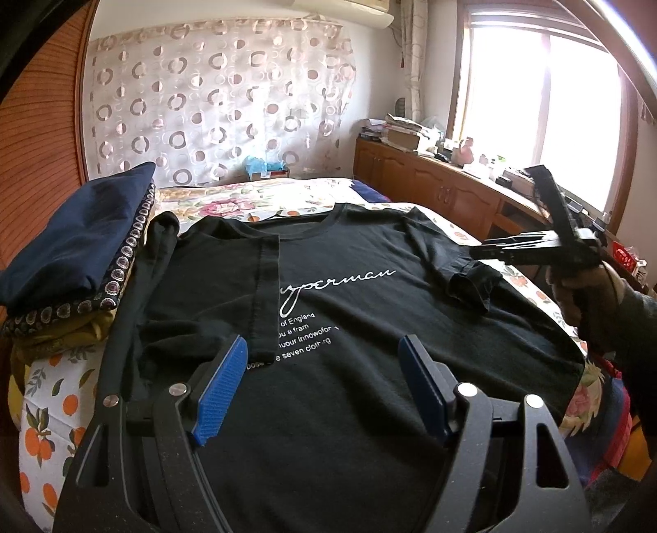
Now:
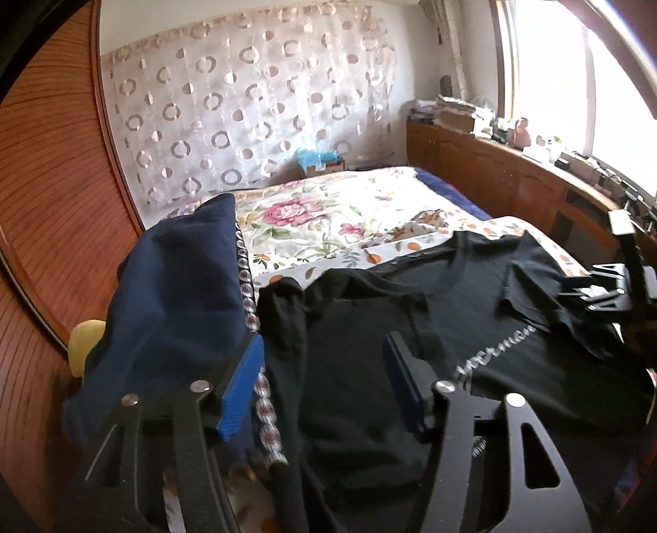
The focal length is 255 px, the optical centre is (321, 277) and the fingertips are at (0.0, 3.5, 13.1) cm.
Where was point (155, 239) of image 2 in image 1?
[92, 187]
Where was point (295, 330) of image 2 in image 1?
[163, 246]
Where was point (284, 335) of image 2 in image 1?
[154, 246]
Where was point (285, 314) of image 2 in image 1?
[159, 234]
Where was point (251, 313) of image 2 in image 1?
[137, 229]
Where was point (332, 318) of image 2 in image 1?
[196, 245]
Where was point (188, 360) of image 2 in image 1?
[85, 240]
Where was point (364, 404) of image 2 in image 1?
[195, 299]
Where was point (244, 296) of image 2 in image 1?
[138, 221]
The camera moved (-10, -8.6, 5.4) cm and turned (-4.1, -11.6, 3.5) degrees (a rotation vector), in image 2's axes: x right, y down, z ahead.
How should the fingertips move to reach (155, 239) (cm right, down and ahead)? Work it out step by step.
Match in image 1: (92, 187)
Lens distortion: too large to triangulate
Depth: about 22.4 cm
Right of the camera: about -17.5 cm
Down from the camera: about -4.0 cm
Offset = (right, down, depth) - fingertips = (-17.5, -4.0, 22.4) - (0.0, 3.5, 13.1) = (-17.5, -7.5, 9.3) cm
Would the fingertips close on that exact spot? no
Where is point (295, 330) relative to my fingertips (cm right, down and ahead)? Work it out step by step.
Match in image 1: (163, 246)
Lens distortion: noticeable, but triangulation still works here
With the camera's turn undone = (163, 246) rotated by (4.1, 11.6, -3.5) degrees = (224, 239)
Shift in y = 239 - 330 = -91 px
Pixels from centre = 239 - 277 = -38 px
Depth = (focal length * move down - pixels from centre * move ahead) / shift = (255 * (-8.6) - (-38) * 5.4) / (-91) = (-2193 - (-205.2)) / (-91) = -1987.8 / (-91) = 21.8 cm
Right of the camera = (x - centre x) * depth / focal length = (295 - 321) * 21.8 / 255 = -2.2 cm
Down from the camera = (y - centre y) * depth / focal length = (330 - 277) * 21.8 / 255 = 4.5 cm
Offset = (right, down, depth) - fingertips = (-2.2, 4.5, 21.8) - (0.0, 3.5, 13.1) = (-2.2, 1.0, 8.7) cm
Would the fingertips close on that exact spot? no
